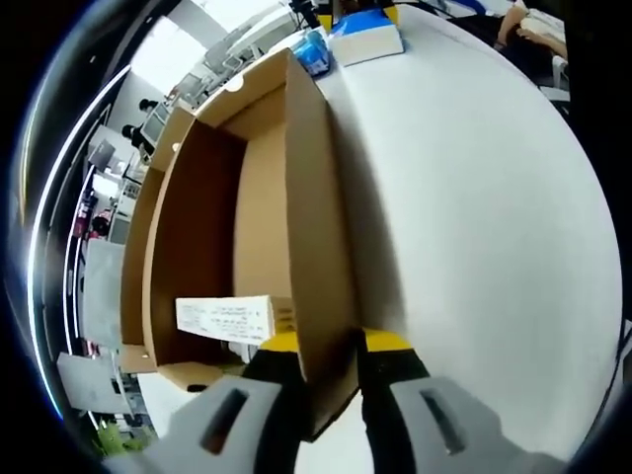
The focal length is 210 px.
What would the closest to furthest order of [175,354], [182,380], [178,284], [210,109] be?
[182,380] < [175,354] < [178,284] < [210,109]

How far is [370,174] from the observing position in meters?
0.168

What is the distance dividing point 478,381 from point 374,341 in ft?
0.318

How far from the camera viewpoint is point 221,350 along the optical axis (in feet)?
0.547

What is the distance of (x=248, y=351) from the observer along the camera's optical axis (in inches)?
5.72

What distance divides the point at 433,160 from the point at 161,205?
0.824ft

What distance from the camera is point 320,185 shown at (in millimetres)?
130

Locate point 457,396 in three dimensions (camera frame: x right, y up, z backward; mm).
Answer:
(42, -52, -44)

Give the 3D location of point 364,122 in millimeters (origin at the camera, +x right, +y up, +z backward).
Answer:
(36, 118, -185)

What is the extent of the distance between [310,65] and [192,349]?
14.77 inches

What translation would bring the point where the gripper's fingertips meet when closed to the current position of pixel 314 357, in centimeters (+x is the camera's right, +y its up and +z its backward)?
(-0.4, 0.1, 4.8)

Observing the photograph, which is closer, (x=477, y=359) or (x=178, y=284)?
(x=477, y=359)

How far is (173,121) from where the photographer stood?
19.3cm

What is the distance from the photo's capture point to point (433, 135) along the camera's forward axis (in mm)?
151

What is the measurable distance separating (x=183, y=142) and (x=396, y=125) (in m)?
0.238

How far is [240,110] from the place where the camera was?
209 millimetres

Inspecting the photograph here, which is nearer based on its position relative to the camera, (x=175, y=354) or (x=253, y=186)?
(x=175, y=354)

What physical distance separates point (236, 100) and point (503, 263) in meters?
0.311

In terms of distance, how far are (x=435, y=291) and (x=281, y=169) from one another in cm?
18.6

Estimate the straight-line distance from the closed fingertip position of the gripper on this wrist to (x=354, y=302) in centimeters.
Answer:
2.3

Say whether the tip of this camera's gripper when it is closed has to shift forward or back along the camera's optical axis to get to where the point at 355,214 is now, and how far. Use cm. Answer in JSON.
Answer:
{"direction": "forward", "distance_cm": 4.1}

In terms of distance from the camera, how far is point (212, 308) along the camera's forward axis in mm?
118

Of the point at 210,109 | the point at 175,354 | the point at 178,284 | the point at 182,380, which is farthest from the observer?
the point at 210,109

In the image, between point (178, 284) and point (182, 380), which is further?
point (178, 284)

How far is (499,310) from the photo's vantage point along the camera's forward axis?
0.100 metres

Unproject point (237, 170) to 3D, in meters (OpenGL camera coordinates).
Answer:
(-0.124, 0.093, -0.250)

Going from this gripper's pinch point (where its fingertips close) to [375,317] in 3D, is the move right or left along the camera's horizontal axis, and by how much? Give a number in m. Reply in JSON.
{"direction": "right", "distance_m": 0.035}
